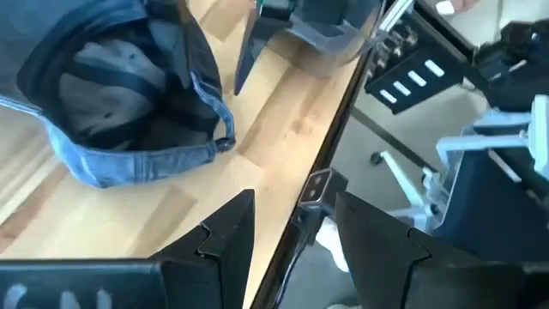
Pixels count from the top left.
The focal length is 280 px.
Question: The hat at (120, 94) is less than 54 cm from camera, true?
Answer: Yes

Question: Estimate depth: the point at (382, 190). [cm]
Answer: 158.4 cm

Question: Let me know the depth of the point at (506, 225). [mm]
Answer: 1025 mm

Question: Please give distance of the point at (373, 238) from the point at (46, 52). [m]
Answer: 0.341 m

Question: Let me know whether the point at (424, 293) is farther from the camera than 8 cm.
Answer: No

